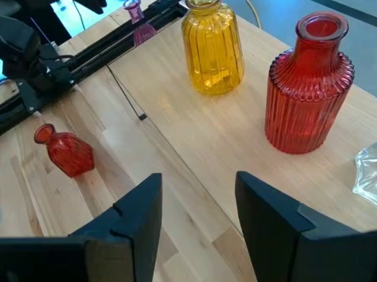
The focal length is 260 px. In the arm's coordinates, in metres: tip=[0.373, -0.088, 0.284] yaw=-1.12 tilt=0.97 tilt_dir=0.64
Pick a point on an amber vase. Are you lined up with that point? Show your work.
Amber vase: at (214, 46)
Going straight down, the gripper lands at: (242, 269)
Error right in the picture ≈ 0.011 m (measured in the arm's xy plane; from this camera angle, the point appears left of the landing spot)
Error up in the picture ≈ 0.177 m
Picture right, in the arm's axes = (cos(yaw), sin(yaw)) = (cos(-1.12), sin(-1.12)) = (0.436, -0.900)
Picture up, in the arm's axes = (-sin(yaw), cos(yaw)) = (0.900, 0.436)
Move = error right × picture right + error up × picture up = 0.011 × (0.436, -0.900) + 0.177 × (0.900, 0.436) = (0.164, 0.067) m
New position = tip + move = (0.373, -0.088) + (0.164, 0.067) = (0.537, -0.021) m
Distance to move = √(0.164² + 0.067²) = 0.177 m
Lined up (within 0.02 m)? 0.177 ≥ 0.02, so no
